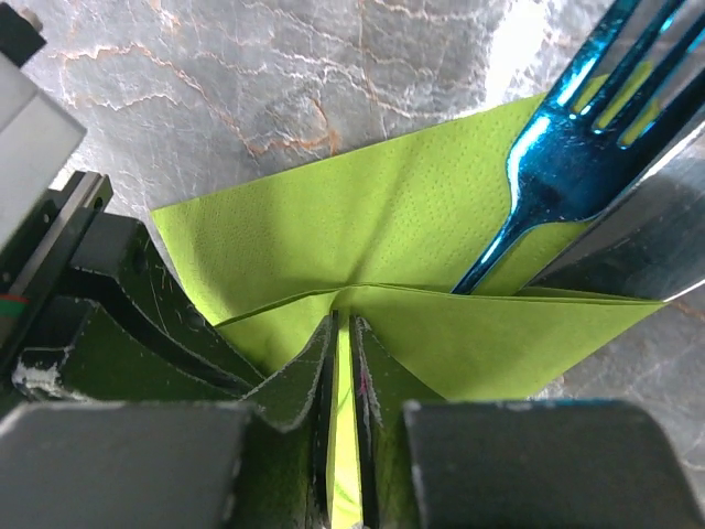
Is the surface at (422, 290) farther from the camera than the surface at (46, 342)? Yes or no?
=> yes
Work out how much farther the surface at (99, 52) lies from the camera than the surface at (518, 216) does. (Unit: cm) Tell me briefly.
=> 8.2 centimeters, approximately.
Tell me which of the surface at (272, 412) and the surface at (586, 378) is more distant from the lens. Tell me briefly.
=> Looks like the surface at (586, 378).
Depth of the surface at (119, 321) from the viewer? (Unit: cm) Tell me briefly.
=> Roughly 12.3 centimeters from the viewpoint.
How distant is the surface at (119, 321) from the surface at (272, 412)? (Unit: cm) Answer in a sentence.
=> That's roughly 7.4 centimeters.
